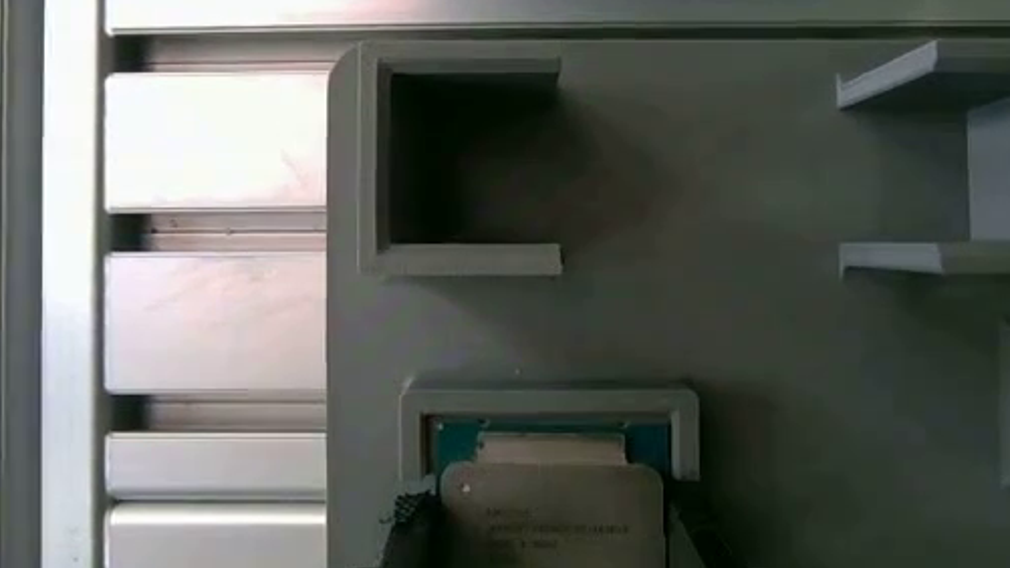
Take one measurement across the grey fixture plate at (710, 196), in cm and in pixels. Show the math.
Real span ≈ 14.1 cm
Edge pixels: (329, 359), (998, 359)
Span in pixels = 998 - 329 = 669 px
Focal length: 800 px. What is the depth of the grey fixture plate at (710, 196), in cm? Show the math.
Depth = focal length · real span / span in pixels = 800 · 14.1 / 669 = 16.9 cm
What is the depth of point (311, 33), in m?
0.18
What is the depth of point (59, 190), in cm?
17.8
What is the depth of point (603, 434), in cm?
15.7
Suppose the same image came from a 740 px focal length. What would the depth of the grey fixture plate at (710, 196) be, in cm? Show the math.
Depth = focal length · real span / span in pixels = 740 · 14.1 / 669 = 15.6 cm
